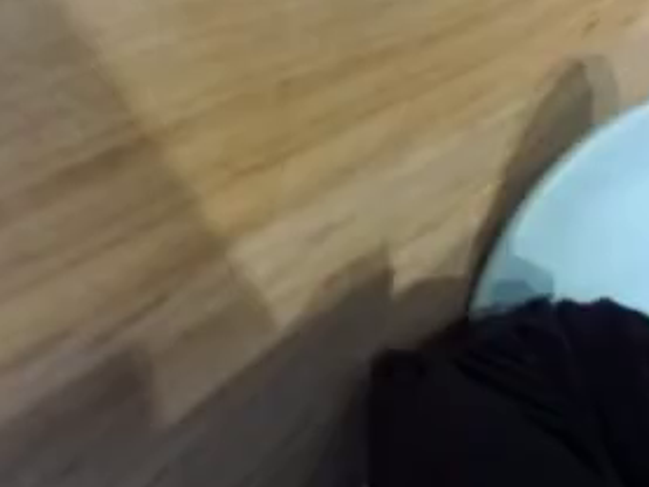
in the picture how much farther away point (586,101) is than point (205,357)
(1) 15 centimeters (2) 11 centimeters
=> 2
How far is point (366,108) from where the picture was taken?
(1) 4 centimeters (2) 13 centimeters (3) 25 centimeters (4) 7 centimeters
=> 2
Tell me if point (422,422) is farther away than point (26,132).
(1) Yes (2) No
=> 1
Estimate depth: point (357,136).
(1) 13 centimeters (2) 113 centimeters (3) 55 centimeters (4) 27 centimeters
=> 1
